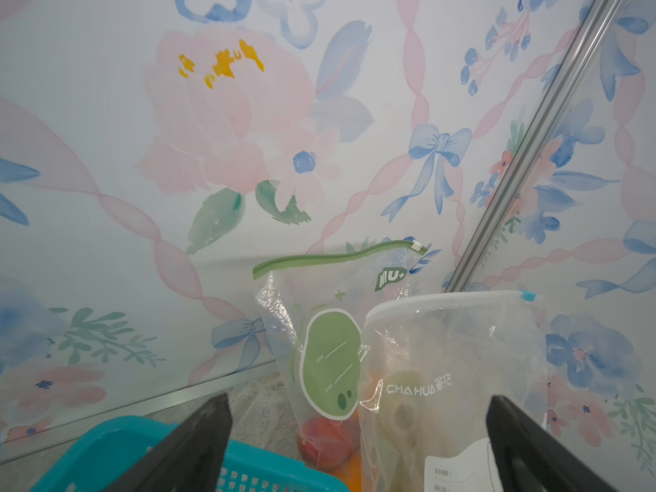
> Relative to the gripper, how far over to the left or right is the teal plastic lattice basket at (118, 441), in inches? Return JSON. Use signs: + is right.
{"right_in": -9.0}
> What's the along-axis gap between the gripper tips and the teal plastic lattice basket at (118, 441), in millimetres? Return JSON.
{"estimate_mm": 93}
